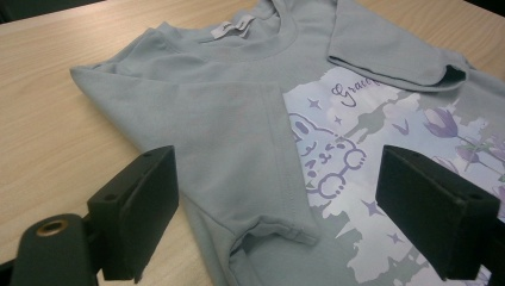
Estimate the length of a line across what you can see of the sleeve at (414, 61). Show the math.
Actual size: about 14.0 cm
Opposite edges: (334, 27), (462, 82)
Size in pixels = sqrt((462 - 334)^2 + (82 - 27)^2) = 139 px
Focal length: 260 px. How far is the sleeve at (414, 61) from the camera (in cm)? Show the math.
Depth = focal length * actual size / size in pixels = 260 * 14.0 / 139 = 26.2 cm
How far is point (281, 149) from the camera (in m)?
0.191
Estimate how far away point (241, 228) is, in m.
0.132
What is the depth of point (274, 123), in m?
0.205
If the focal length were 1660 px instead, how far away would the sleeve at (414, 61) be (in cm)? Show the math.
Depth = focal length * actual size / size in pixels = 1660 * 14.0 / 139 = 167.2 cm
